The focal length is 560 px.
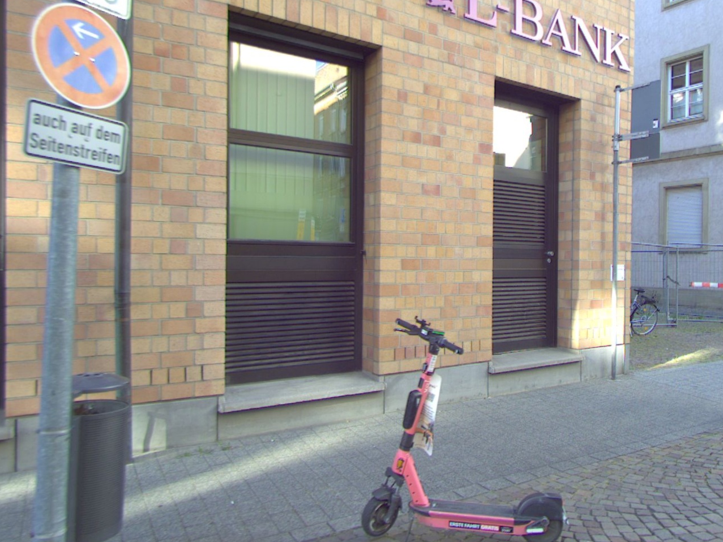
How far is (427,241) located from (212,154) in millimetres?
2297

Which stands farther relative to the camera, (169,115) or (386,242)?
(386,242)

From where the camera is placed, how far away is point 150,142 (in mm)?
4517

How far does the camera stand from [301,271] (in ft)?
18.1

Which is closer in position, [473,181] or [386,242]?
[386,242]

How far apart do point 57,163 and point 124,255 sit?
2133mm

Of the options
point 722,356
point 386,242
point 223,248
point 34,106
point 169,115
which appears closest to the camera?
point 34,106

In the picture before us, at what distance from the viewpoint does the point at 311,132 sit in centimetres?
583

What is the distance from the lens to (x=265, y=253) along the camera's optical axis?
532cm

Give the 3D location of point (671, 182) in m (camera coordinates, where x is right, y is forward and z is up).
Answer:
(10.69, 18.18, 2.94)

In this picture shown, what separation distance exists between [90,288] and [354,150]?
2701mm

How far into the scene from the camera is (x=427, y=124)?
19.0 feet

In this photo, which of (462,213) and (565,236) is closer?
(462,213)

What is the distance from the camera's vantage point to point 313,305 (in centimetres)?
568

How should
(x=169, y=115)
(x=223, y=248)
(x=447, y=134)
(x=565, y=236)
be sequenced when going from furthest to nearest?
1. (x=565, y=236)
2. (x=447, y=134)
3. (x=223, y=248)
4. (x=169, y=115)

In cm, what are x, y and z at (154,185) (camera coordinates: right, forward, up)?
(-160, 453, 64)

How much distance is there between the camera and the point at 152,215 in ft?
15.0

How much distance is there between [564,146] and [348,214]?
10.7 feet

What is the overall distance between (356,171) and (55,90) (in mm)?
3599

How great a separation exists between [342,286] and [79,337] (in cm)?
237

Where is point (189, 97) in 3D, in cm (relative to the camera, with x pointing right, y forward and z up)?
(-138, 467, 136)

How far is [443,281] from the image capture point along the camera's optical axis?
5.95 meters

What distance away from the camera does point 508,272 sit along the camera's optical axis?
22.7ft
